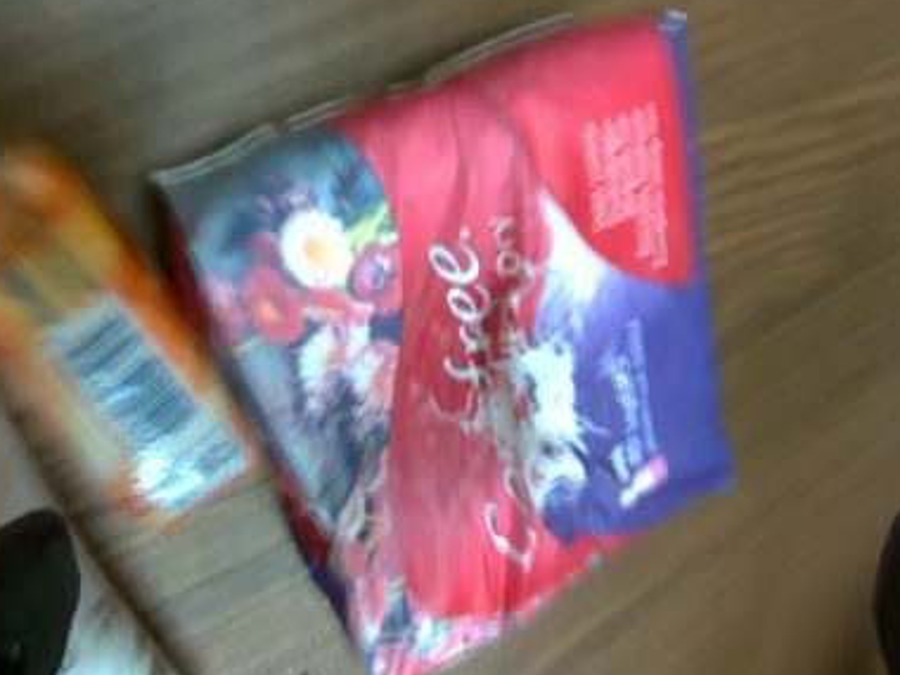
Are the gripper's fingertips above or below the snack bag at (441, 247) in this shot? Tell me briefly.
The gripper's fingertips appear below the snack bag at (441, 247) in the shot.
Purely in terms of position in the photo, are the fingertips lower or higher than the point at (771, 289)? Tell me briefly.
The fingertips are lower in the photo.
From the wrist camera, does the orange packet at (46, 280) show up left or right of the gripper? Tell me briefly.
From what I can see, left.
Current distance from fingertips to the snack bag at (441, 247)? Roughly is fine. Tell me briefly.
7 centimetres in a straight line.
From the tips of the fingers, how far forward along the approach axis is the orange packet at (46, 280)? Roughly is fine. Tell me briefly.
Approximately 4 centimetres.
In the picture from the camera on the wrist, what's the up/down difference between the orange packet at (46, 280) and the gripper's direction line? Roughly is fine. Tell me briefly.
Should be 2 centimetres up.
